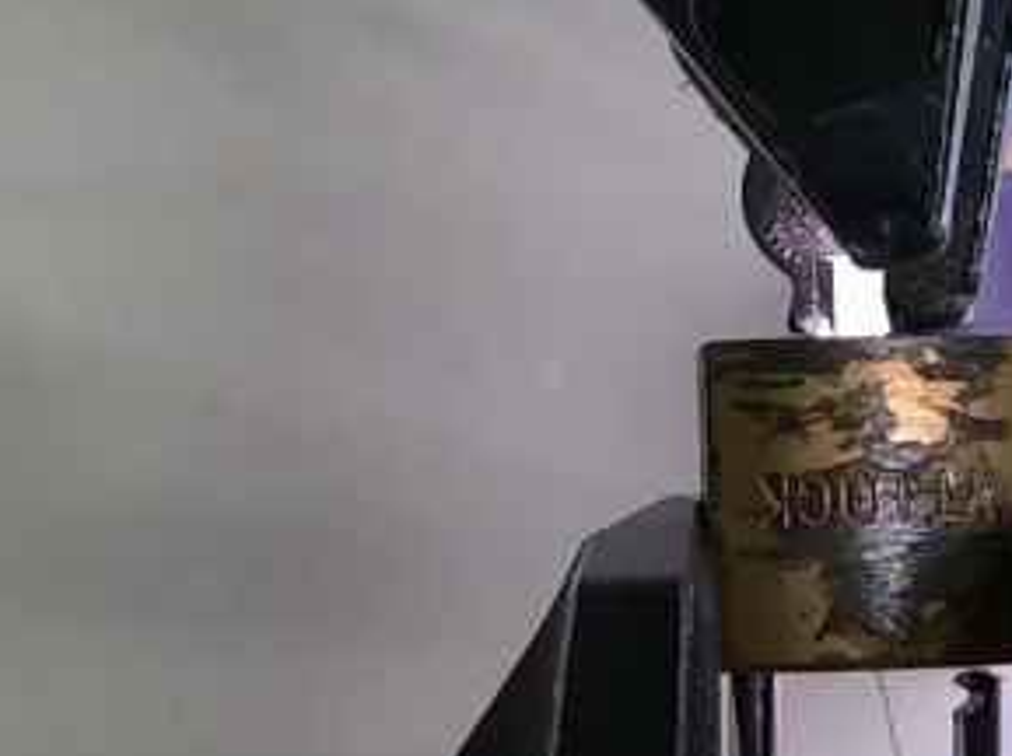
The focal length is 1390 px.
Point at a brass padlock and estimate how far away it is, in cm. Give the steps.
Pixel: (866, 502)
Opposite edges: (867, 339), (875, 671)
Apparent size = √((875 - 867)² + (671 - 339)²) = 332 px
Actual size ≈ 2.3 cm
Distance = focal length × actual size / apparent size = 1390 × 2.3 / 332 = 9.6 cm
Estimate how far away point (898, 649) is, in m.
0.097
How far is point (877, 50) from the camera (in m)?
0.096
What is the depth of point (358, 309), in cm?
23.2
